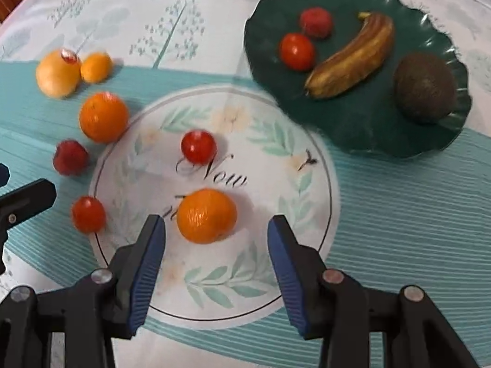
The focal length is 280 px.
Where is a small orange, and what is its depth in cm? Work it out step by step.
Location: (208, 215)
Endpoints: (178, 229), (233, 202)
Size in the image = √((233 − 178)² + (229 − 202)²) = 61 px
Real size ≈ 4.0 cm
Distance = focal length × real size ÷ size in the image = 280 × 4.0 ÷ 61 = 18.4 cm
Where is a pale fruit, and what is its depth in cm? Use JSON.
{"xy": [59, 71], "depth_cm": 25.5}
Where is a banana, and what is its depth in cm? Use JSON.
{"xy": [370, 47], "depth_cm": 20.8}
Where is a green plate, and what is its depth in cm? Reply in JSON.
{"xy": [362, 121], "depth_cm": 21.6}
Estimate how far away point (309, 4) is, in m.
0.286
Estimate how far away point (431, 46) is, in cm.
23.2
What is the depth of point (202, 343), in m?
0.163
